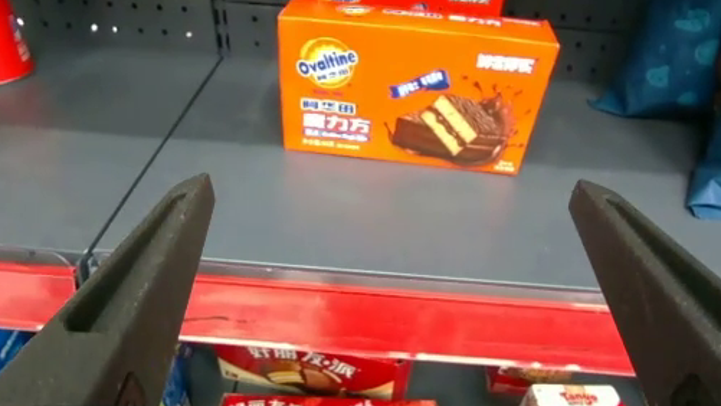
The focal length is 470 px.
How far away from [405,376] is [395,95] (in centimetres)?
37.7

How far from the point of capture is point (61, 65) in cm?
40.0

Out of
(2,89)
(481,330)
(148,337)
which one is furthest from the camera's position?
(2,89)

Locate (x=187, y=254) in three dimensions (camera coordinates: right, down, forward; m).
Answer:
(-0.038, 0.011, 0.103)

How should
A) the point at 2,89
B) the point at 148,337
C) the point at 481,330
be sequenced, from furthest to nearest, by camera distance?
the point at 2,89, the point at 481,330, the point at 148,337

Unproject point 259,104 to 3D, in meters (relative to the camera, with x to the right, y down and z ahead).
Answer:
(-0.078, -0.076, 0.363)

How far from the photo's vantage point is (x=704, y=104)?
363mm

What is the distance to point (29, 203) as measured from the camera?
270 millimetres

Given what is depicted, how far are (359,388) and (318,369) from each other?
0.174ft

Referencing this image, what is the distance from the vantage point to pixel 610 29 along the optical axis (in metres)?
0.401

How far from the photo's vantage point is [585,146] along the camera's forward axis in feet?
1.154

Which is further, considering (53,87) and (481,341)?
(53,87)

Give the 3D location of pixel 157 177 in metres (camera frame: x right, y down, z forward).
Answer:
(-0.127, -0.016, 0.292)

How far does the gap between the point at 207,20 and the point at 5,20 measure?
150 millimetres

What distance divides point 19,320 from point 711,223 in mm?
421

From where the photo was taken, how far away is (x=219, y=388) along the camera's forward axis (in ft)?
1.923

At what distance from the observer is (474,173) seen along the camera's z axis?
312mm

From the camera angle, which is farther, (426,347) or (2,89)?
(2,89)

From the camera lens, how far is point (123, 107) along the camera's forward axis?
353 millimetres

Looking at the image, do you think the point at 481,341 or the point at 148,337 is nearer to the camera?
the point at 148,337

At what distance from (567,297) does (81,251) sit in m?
0.256

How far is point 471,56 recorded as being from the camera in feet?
0.855

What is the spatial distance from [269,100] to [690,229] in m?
0.305
